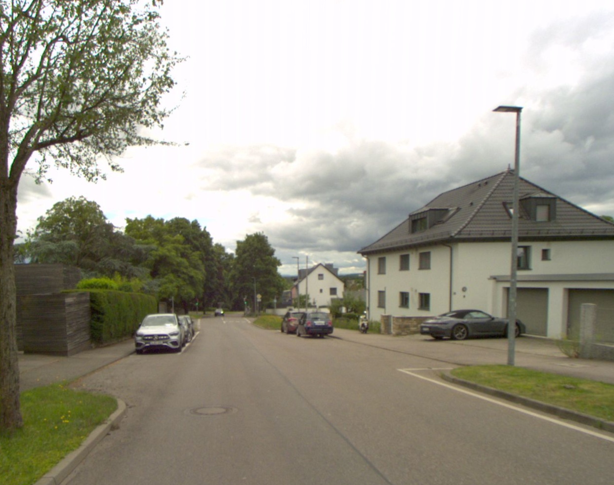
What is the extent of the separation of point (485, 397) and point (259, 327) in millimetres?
36563

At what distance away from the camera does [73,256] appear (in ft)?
124

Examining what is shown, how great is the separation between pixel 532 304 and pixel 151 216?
64.6 meters

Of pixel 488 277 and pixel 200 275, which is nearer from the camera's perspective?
pixel 488 277

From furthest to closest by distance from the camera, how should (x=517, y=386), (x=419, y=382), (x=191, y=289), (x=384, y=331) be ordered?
(x=191, y=289) > (x=384, y=331) > (x=419, y=382) > (x=517, y=386)

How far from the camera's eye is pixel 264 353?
17874 mm

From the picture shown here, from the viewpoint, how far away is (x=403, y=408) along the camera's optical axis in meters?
8.01

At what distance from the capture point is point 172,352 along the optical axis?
713 inches

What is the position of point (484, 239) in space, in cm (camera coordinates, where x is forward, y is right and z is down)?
(2876, 985, 5)

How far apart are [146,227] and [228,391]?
66436 mm

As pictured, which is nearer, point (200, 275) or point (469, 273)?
point (469, 273)

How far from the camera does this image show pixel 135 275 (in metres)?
42.3

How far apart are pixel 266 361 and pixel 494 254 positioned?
18998 mm

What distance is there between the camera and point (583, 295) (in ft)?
66.3

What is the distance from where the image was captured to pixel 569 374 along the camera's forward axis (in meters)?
11.5

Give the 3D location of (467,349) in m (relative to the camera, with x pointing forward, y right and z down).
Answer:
(18.43, 6.02, 4.25)

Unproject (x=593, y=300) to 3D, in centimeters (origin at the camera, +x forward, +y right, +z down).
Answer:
(1981, 1090, 245)

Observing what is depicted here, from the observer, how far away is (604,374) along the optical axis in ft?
37.9

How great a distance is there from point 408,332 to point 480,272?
22.0 feet

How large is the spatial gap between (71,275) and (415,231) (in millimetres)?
25266

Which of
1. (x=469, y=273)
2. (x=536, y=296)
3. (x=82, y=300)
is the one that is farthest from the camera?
(x=469, y=273)

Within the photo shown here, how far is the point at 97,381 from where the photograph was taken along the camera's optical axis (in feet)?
34.1

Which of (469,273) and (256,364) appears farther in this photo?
(469,273)
